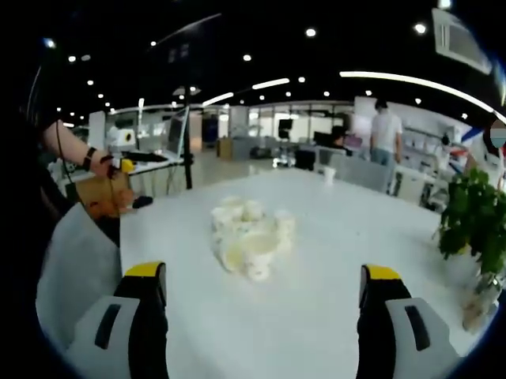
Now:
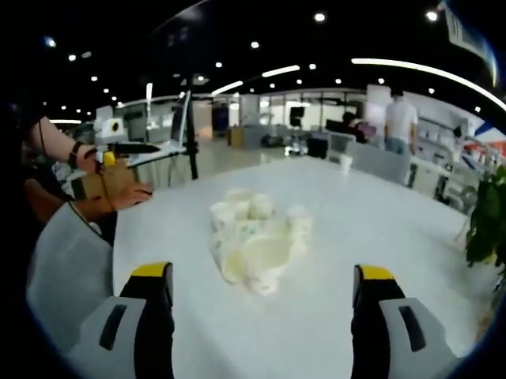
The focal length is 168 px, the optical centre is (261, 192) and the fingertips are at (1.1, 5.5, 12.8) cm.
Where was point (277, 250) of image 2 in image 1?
[267, 243]
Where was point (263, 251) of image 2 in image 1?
[256, 243]
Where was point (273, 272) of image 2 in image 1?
[265, 259]
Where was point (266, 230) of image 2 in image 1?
[257, 228]
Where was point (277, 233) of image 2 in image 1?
[266, 229]
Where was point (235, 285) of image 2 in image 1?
[233, 273]
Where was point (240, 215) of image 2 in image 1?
[236, 218]
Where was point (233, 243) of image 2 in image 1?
[232, 239]
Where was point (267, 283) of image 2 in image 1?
[260, 268]
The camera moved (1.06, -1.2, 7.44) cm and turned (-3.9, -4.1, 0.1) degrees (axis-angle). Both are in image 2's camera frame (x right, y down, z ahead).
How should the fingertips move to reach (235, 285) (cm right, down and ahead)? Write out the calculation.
Match in image 1: (233, 273)
Lens distortion: too large to triangulate
Depth ~ 25.4 cm
Right of the camera ~ -4.5 cm
Down from the camera ~ 16.0 cm
From the fingertips = (right, down, depth) - fingertips = (-4.5, 16.0, 25.4) - (1.1, 5.5, 12.8) = (-5.6, 10.5, 12.6) cm
Would closing now pinch that exact spot? no
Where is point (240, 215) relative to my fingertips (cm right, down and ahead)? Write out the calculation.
Match in image 1: (236, 218)
Lens distortion: small
Without the rotation = (236, 218) rotated by (3.9, 4.1, -0.1) degrees = (248, 206)
Shift in y = 206 - 215 = -9 px, too small to triangulate
Depth ~ 35.9 cm
Right of the camera ~ -4.5 cm
Down from the camera ~ 5.1 cm
From the fingertips = (right, down, depth) - fingertips = (-4.5, 5.1, 35.9) - (1.1, 5.5, 12.8) = (-5.6, -0.4, 23.1) cm
Would closing now pinch that exact spot? no
